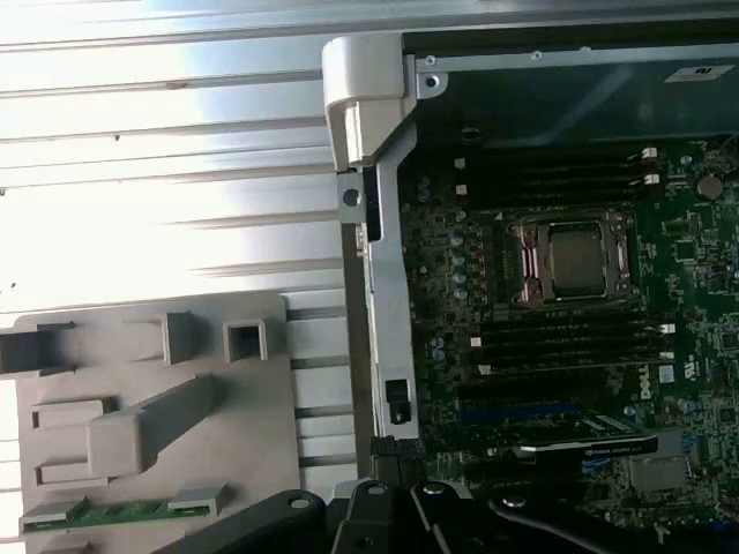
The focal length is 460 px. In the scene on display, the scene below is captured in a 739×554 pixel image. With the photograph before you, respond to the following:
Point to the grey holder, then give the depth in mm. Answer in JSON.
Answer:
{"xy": [266, 380], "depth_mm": 364}

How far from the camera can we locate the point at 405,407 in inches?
8.01

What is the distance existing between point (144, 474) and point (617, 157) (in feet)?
1.475

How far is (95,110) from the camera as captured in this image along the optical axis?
14.76 inches

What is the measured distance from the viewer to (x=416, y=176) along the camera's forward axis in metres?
0.358

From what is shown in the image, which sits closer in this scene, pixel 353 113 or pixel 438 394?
pixel 353 113

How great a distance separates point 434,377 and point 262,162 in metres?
0.222

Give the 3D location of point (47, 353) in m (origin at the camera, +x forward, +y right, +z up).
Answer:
(0.360, -0.254, -0.056)

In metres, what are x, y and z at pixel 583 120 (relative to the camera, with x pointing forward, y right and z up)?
(0.318, 0.151, 0.114)

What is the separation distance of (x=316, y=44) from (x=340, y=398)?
0.293 metres

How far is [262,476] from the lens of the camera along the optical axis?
1.183 ft

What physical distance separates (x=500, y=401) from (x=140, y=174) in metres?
0.342

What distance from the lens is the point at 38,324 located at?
325 millimetres

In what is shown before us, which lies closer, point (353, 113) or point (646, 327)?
point (353, 113)

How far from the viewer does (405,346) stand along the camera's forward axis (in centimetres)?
20.4

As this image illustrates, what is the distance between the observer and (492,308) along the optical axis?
1.169 feet

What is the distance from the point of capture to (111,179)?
373mm

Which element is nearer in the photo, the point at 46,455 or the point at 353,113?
the point at 353,113
